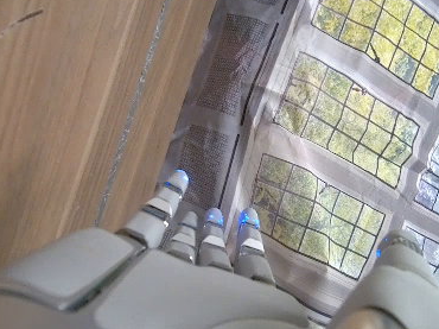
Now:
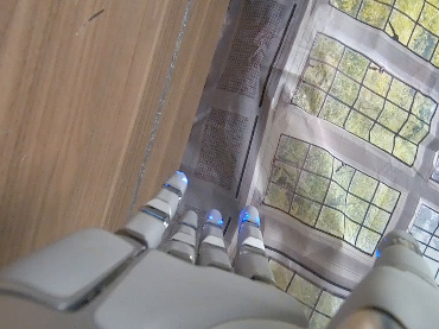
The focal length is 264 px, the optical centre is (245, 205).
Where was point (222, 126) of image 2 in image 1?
[202, 144]
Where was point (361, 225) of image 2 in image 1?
[346, 248]
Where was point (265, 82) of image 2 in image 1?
[246, 100]
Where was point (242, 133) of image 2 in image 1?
[223, 152]
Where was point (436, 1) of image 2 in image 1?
[415, 27]
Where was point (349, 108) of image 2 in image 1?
[332, 129]
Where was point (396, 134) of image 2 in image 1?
[380, 156]
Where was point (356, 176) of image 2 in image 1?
[340, 198]
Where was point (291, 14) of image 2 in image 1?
[273, 33]
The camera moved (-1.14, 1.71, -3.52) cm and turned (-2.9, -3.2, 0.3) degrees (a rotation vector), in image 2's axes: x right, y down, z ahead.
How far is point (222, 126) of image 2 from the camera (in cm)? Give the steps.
Match in image 1: (202, 144)
Lens distortion: small, but non-square pixels can throw off triangulation
Estimated depth ≈ 62.5 cm
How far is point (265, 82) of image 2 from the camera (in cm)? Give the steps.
Match in image 1: (246, 100)
Lens distortion: small, but non-square pixels can throw off triangulation
Estimated depth ≈ 59.7 cm
